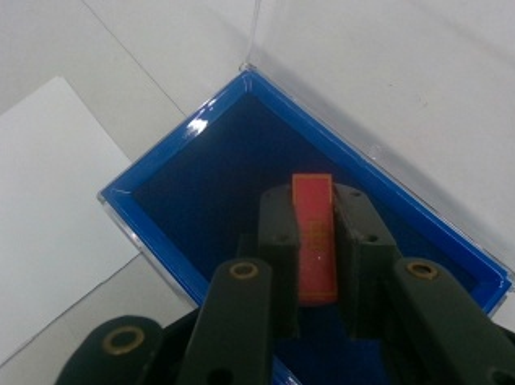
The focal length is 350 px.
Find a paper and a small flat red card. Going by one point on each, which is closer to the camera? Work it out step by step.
Paper: at (8, 211), depth ≈ 15.8 cm
Small flat red card: at (314, 236), depth ≈ 9.2 cm
Depths: 9.2 < 15.8
Closer: small flat red card
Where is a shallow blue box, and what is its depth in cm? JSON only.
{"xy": [203, 187], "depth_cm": 13.9}
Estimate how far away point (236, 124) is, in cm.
14.8
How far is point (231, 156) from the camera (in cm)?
14.3
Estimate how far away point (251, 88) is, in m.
0.153
